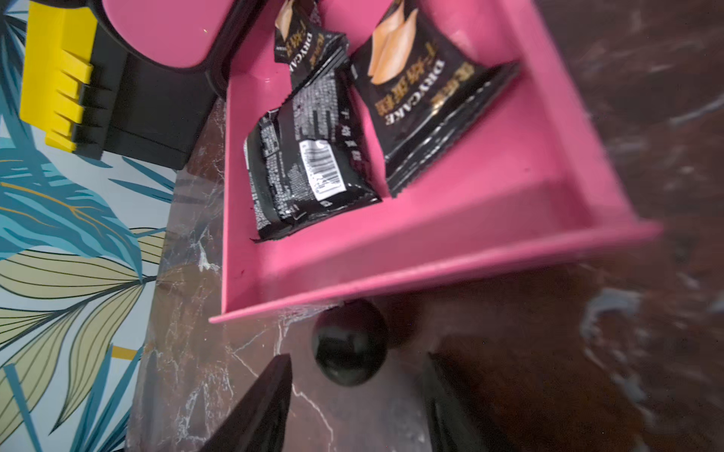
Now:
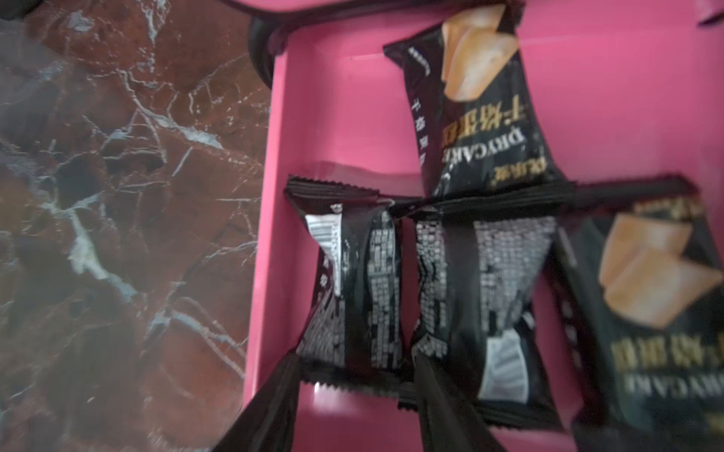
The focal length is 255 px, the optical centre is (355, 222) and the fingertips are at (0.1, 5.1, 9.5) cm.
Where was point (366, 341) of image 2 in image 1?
[270, 194]
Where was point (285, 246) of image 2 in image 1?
[236, 183]
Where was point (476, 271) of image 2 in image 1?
[292, 112]
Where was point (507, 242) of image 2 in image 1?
[307, 89]
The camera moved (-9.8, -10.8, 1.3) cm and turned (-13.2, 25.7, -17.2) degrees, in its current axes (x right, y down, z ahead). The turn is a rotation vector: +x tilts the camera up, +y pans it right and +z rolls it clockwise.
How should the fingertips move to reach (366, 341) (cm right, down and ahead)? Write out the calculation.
Same point in image 1: (270, 194)
Lens distortion: small
With the camera's turn undone = (270, 194) rotated by (13.2, -25.7, 17.2) degrees = (125, 55)
Disparity in y = 55 - 341 = -286 px
Pixels from centre = 55 - 222 = -167 px
Depth = (focal length × move down - pixels from centre × move ahead) / disparity = (255 × (-10.8) - (-167) × 1.3) / (-286) = (-2754 - (-217.1)) / (-286) = -2536.9 / (-286) = 8.9 cm
Right of the camera ≈ 0.4 cm
Down from the camera ≈ 3.9 cm
From the fingertips = (right, down, depth) - fingertips = (0.4, 3.9, 8.9) - (0.1, 5.1, 9.5) = (0.3, -1.2, -0.6) cm
Between the fingers? maybe
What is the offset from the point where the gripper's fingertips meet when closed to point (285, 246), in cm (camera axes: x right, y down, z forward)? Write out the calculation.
Same point in image 1: (236, 183)
Lens distortion: small
With the camera's turn undone = (236, 183) rotated by (13.2, -25.7, 17.2) degrees = (60, 9)
Disparity in y = 9 - 246 = -237 px
Pixels from centre = 9 - 222 = -213 px
Depth = (focal length × move down - pixels from centre × move ahead) / disparity = (255 × (-10.8) - (-213) × 1.3) / (-237) = (-2754 - (-276.9)) / (-237) = -2477.1 / (-237) = 10.5 cm
Right of the camera = (x - centre x) × depth / focal length = (285 - 355) × 10.5 / 255 = -2.9 cm
Down from the camera = (y - centre y) × depth / focal length = (246 - 222) × 10.5 / 255 = 1.0 cm
From the fingertips = (right, down, depth) - fingertips = (-2.9, 1.0, 10.5) - (0.1, 5.1, 9.5) = (-3.0, -4.1, 1.0) cm
Between the fingers? no
